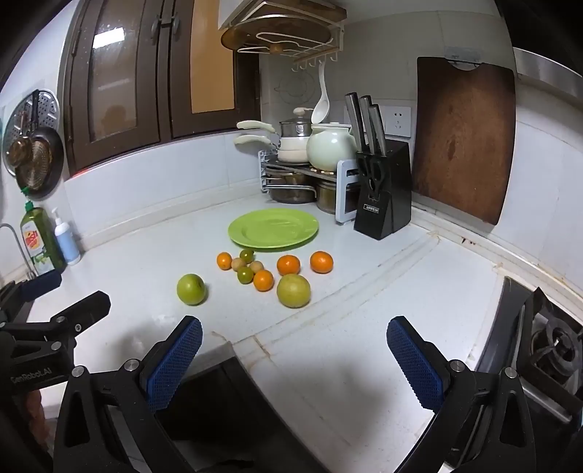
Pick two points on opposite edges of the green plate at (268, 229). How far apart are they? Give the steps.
Real size ≈ 21.9 cm
Edges: (228, 234), (318, 222)
Size in the image = √((318 − 228)² + (234 − 222)²) = 91 px
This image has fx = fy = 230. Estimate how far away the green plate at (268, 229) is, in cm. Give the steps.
Distance = focal length × real size ÷ size in the image = 230 × 21.9 ÷ 91 = 55.4 cm
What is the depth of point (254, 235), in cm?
53.2
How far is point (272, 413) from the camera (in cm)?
20.7
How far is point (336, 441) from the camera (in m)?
0.162
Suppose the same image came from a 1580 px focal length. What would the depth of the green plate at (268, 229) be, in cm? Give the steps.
Distance = focal length × real size ÷ size in the image = 1580 × 21.9 ÷ 91 = 380.2 cm
